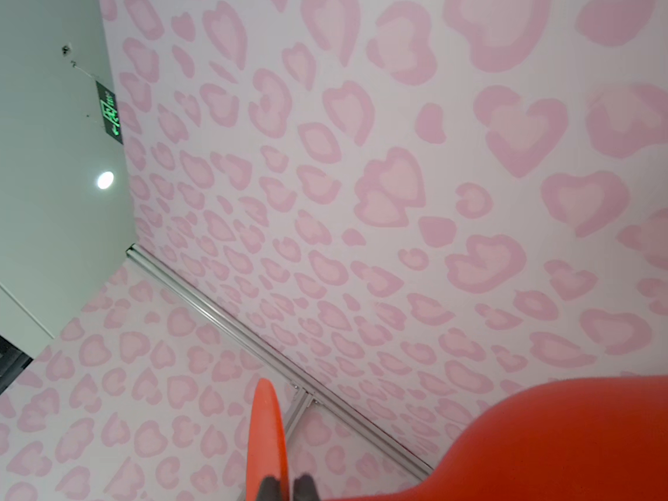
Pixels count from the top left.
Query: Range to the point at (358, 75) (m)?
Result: about 0.394m
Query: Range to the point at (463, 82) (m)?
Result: about 0.353m
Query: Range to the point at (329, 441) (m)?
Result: about 0.917m
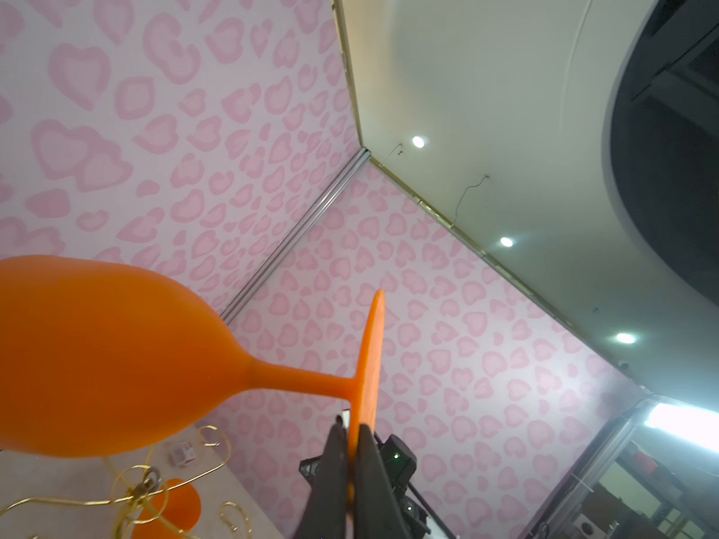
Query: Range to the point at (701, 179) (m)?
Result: about 1.867m
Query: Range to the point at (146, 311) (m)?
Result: about 0.117m
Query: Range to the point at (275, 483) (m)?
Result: about 0.899m
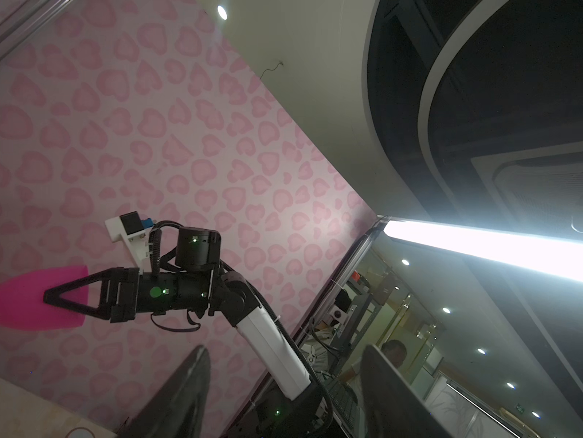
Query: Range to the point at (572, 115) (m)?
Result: about 1.411m
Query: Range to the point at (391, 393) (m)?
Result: about 0.069m
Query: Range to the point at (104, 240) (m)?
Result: about 0.621m
